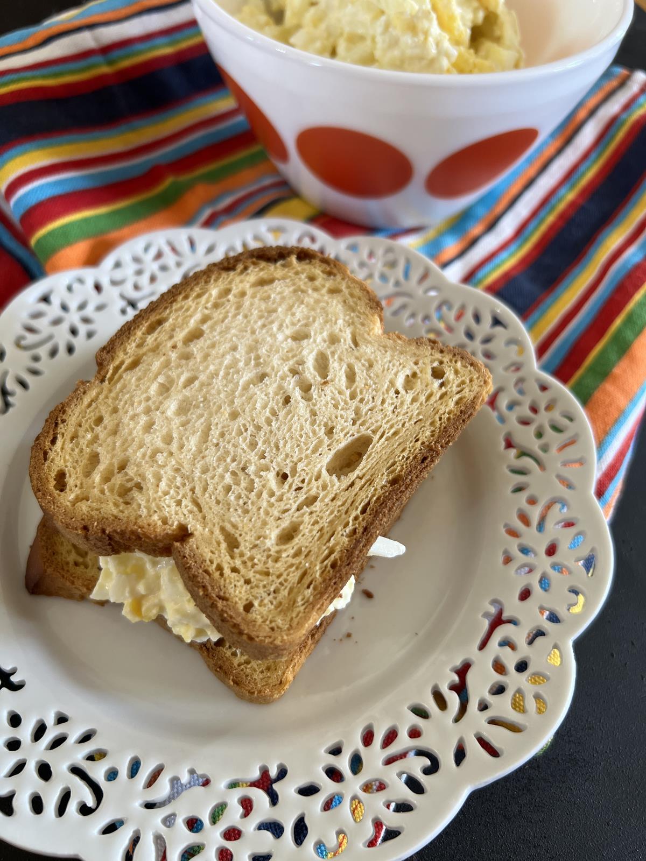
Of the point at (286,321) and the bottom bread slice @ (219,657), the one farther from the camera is the point at (286,321).
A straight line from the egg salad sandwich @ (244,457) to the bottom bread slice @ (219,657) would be 2.1 inches long.
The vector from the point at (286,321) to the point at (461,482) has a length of 2.8 inches.
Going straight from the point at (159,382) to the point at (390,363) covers 2.6 inches.
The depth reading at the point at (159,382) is 11.1 inches.
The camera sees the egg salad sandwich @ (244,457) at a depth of 10.6 inches.
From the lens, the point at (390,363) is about 11.3 inches away.
